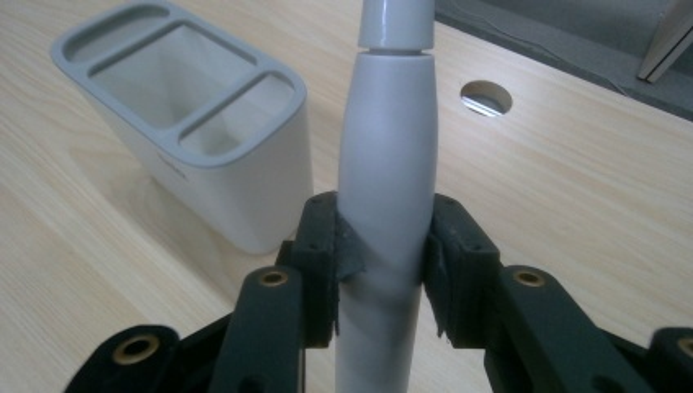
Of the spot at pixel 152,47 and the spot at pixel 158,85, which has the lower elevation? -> The spot at pixel 158,85.
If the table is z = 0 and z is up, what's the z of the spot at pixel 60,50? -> 115 millimeters.
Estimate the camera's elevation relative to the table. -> 244 millimeters.
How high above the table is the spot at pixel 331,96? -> 0 millimeters.
